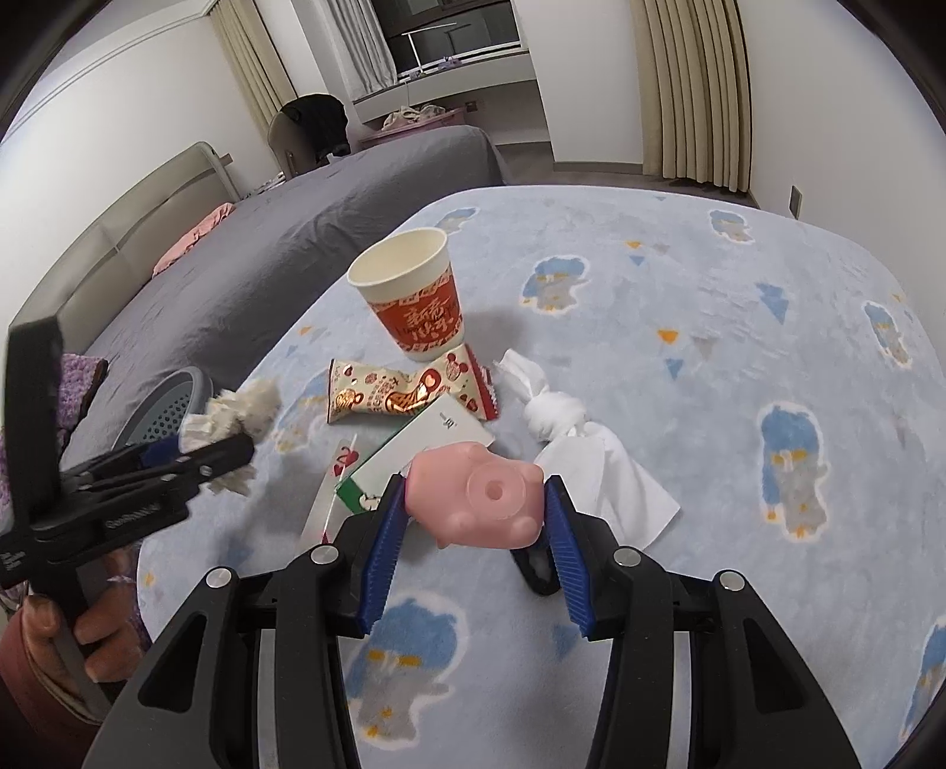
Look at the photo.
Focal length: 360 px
| nearer the camera, the pink pig toy or the knotted white tissue | The pink pig toy |
| breadth of the pink pig toy | 4.2 cm |
| point-to-point distance the pink pig toy located at column 476, row 497–the knotted white tissue located at column 567, row 425 | 8.9 cm |
